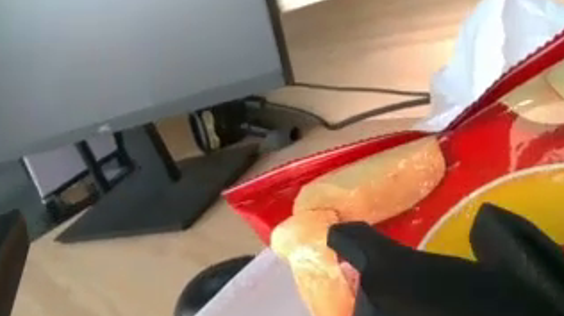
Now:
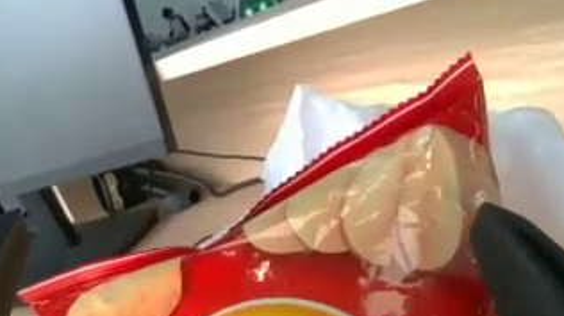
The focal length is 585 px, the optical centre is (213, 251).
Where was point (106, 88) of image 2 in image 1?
[225, 19]
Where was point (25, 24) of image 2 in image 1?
out of view
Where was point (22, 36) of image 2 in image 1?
out of view
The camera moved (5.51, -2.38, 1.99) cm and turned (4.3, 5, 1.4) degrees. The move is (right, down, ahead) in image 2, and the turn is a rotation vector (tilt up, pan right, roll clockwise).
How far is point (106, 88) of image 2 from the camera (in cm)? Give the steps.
Match in image 1: (225, 19)
Lens distortion: small
With the camera's turn undone = (225, 19) rotated by (-4.3, -5, -1.4) degrees = (169, 68)
Shift in x = 169 − 106 = 63 px
Pixels from centre = 169 − 213 = -44 px
Depth = (focal length × move right − pixels from centre × move ahead) ÷ shift = (585 × 5.51 − (-44) × 1.99) ÷ 63 = (3223.35 − (-87.56)) ÷ 63 = 3310.91 ÷ 63 = 52.6 cm
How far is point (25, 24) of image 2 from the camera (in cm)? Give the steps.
Match in image 1: out of view, so can't triangulate
Estimated depth ≈ 53.4 cm
